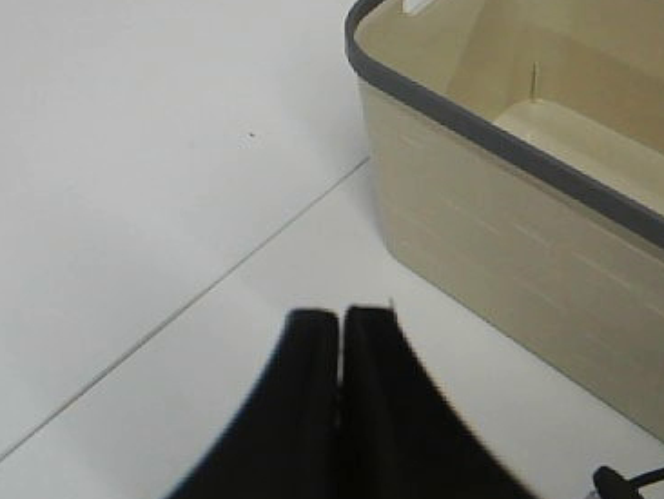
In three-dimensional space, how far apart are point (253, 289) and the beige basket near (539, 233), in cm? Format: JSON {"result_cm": 25.2}
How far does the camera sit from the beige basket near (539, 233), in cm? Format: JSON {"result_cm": 50.8}
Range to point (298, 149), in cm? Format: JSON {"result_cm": 76.6}
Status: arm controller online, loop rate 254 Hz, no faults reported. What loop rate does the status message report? The reported loop rate is 254 Hz.
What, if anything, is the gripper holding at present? Nothing visible
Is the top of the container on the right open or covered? Open
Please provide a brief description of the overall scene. A beige basket with a dark grey rim stands on a white surface that has a thin seam running diagonally across it. The dark fingers of a gripper extend from the bottom edge of the view, and a small black object with a cable-like part is partly visible in the lower right corner.
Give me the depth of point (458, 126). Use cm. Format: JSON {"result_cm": 48.6}
